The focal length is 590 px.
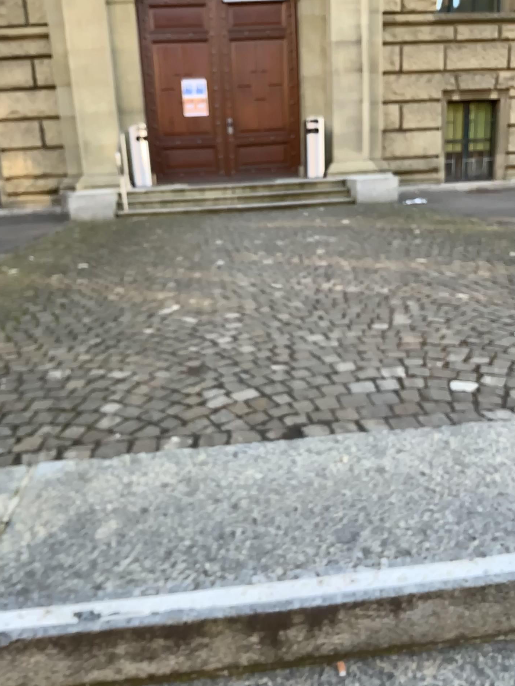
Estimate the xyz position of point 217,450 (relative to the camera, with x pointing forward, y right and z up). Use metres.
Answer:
(1.80, -0.12, -0.33)

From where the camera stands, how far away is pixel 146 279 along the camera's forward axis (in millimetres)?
4380

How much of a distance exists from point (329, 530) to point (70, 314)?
262 cm

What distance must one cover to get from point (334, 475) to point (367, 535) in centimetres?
28

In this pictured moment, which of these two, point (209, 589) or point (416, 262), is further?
point (416, 262)

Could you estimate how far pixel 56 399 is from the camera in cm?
228

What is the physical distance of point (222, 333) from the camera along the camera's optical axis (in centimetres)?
299

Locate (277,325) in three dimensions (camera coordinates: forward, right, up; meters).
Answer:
(3.08, 0.10, 0.09)

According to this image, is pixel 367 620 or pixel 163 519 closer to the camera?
pixel 367 620

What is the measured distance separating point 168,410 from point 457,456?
0.99 metres

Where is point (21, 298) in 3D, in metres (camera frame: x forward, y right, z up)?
(4.10, -1.65, 0.31)

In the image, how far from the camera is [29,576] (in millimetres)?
1290

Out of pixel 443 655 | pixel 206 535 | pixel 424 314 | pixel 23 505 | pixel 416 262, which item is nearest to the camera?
pixel 443 655

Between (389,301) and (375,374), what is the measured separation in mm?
1198

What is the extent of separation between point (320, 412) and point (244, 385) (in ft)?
1.25

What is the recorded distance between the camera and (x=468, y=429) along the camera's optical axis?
1832 mm

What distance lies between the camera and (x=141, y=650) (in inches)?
46.3

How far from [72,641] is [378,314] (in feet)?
7.76

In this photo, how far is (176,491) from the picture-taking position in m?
1.59

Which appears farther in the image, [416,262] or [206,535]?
[416,262]

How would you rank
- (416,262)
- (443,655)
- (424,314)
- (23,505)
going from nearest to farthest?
(443,655)
(23,505)
(424,314)
(416,262)

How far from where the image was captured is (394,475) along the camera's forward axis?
1.61m

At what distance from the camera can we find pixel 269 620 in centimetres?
119
